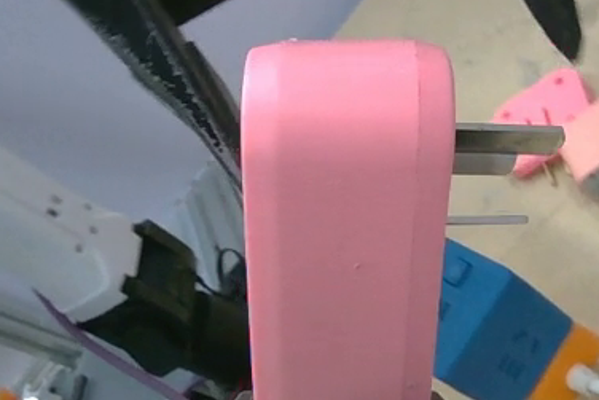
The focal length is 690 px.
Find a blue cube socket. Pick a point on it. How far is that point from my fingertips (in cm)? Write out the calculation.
Where the fingertips would meet: at (344, 382), depth ~ 14.8 cm
Blue cube socket: at (502, 325), depth ~ 31.5 cm
Forward = object depth - fingertip depth = 31.5 - 14.8 = 16.7 cm
Right of the fingertips ~ 7.0 cm
Down from the fingertips ~ 0.4 cm
Total distance = sqrt(forward**2 + right**2 + down**2) = sqrt(16.7**2 + 7.0**2 + 0.4**2) = 18.1 cm
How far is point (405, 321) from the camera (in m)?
0.106
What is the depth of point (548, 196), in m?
0.427
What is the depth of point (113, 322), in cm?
47.0
